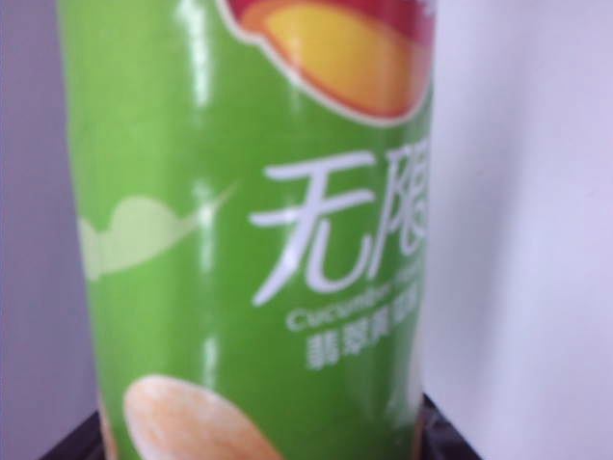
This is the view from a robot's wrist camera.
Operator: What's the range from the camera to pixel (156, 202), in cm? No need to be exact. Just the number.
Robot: 7
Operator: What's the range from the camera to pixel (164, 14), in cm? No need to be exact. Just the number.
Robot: 6
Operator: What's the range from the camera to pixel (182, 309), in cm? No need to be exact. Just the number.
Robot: 7
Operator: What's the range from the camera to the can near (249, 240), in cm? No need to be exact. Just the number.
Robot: 6
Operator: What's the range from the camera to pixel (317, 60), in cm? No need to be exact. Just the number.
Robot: 6
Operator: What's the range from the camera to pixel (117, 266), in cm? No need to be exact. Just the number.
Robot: 7
